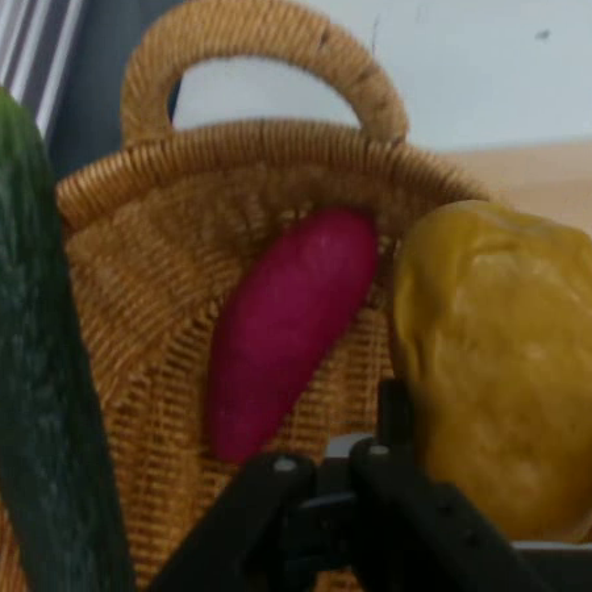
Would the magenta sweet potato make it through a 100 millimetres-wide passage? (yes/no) yes
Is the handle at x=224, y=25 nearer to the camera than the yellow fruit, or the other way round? the yellow fruit
